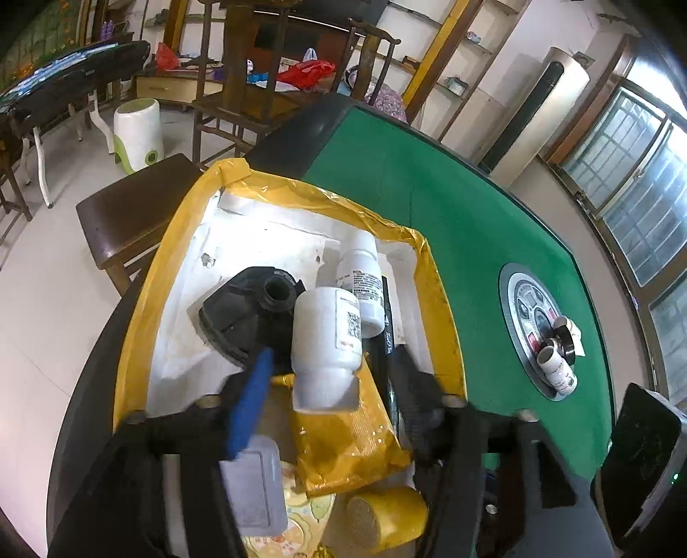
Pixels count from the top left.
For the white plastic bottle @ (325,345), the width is 3.0 centimetres.
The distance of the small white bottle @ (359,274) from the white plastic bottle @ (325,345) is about 7.6 centimetres.
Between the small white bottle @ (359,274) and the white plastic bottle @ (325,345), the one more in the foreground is the white plastic bottle.
